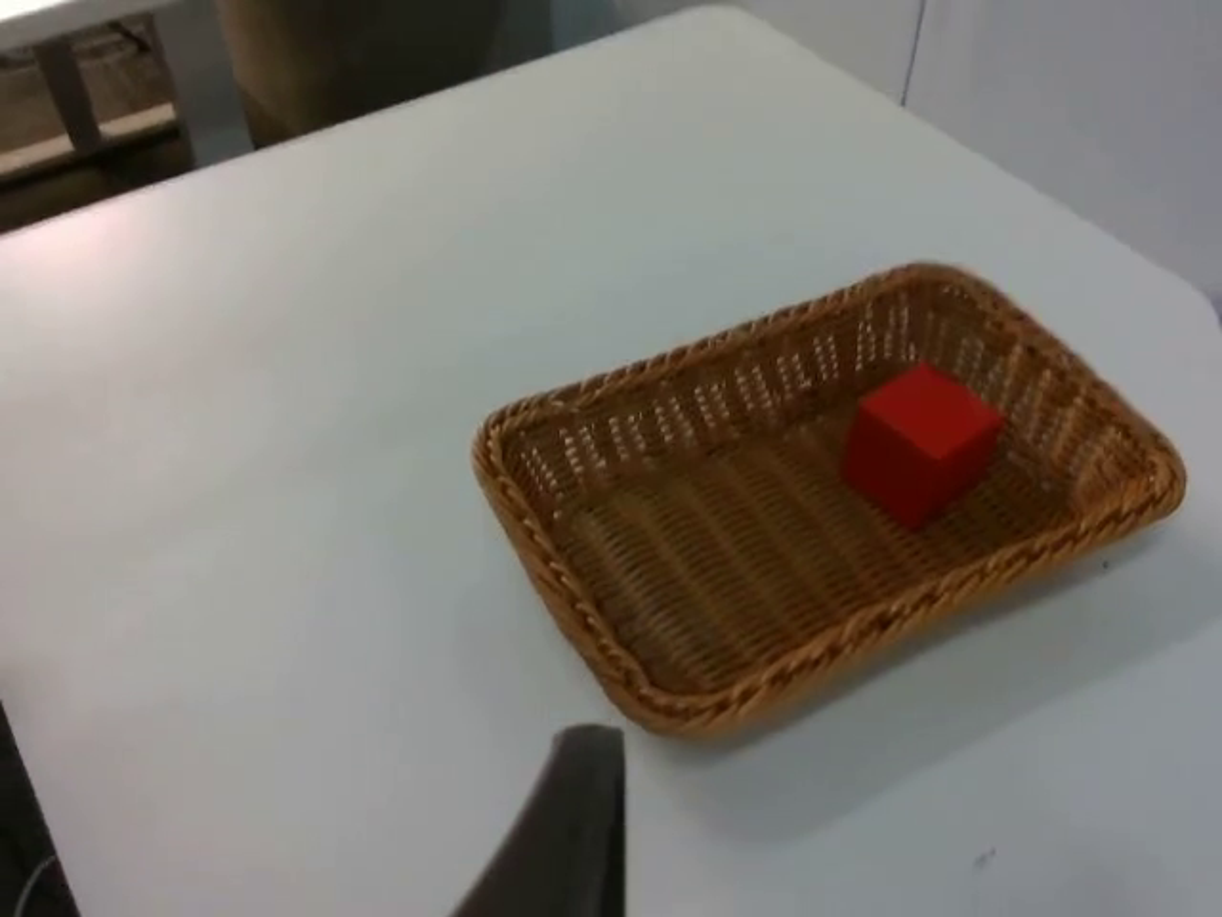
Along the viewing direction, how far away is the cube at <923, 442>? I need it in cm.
53.6
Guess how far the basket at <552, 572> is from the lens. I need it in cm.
49.2
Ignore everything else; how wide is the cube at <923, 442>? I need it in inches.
2.8
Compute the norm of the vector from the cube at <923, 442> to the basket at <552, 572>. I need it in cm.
18.3
